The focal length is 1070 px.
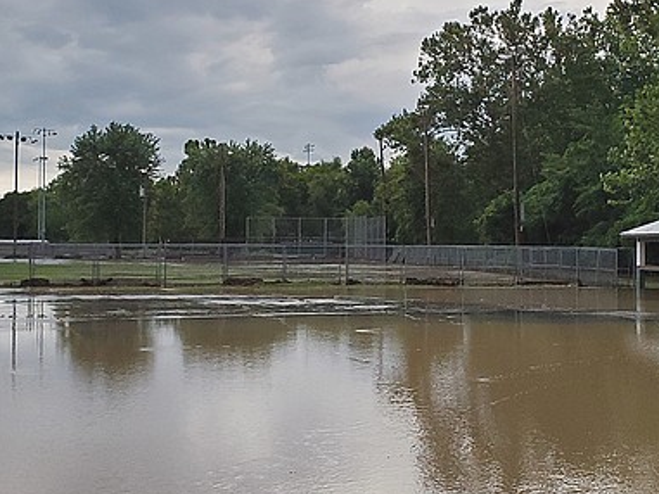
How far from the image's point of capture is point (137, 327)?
77.1 feet

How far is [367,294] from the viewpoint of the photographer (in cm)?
3678

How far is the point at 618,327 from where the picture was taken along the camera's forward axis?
2387 cm

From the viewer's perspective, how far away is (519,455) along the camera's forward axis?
10141 mm

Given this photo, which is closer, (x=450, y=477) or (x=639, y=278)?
(x=450, y=477)

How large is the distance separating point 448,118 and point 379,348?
55.9 m

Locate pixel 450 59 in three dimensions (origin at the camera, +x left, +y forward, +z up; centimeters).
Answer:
(-849, 7427, 1313)

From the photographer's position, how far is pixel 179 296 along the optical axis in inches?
1379

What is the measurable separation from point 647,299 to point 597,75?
3775cm

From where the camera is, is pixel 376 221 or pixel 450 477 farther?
pixel 376 221

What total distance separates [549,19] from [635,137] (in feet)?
95.8

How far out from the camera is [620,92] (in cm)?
6599

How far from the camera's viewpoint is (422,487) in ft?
29.0

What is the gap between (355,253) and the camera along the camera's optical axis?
188 ft

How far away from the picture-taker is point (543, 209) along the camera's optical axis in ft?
192

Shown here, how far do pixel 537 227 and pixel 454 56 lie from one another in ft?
58.0

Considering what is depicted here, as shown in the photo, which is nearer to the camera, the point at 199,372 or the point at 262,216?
the point at 199,372

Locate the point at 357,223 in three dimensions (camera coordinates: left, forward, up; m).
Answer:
(-1.65, 62.72, 1.38)

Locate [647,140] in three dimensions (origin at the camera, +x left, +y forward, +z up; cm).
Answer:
(-1327, 4397, 443)

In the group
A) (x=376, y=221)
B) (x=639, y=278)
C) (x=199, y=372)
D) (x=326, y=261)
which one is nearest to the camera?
(x=199, y=372)

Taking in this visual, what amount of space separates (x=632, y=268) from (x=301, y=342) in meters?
27.9

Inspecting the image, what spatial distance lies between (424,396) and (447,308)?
16057 mm

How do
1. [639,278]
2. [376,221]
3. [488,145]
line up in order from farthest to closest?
[488,145] → [376,221] → [639,278]
